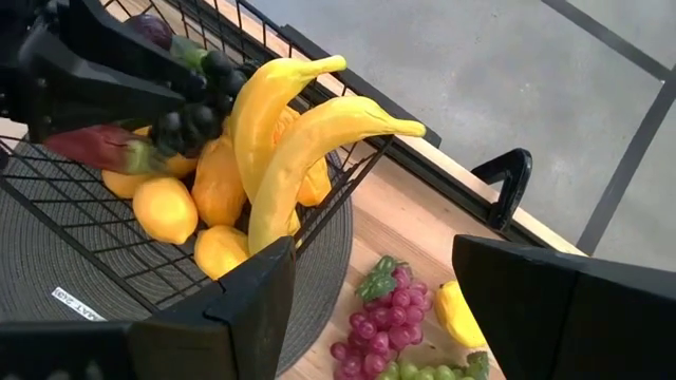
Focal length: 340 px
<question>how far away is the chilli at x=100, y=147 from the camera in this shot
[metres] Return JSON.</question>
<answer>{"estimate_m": 0.290}</answer>
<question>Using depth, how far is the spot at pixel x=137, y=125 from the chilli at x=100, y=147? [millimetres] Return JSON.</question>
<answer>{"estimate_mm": 36}</answer>
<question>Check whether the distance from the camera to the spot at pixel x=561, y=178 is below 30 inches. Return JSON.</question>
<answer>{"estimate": false}</answer>
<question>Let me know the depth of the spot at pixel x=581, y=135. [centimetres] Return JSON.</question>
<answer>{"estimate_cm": 140.4}</answer>
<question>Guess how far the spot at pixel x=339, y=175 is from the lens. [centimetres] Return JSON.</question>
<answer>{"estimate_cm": 38.8}</answer>
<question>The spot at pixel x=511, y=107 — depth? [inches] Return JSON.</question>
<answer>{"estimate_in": 54.9}</answer>
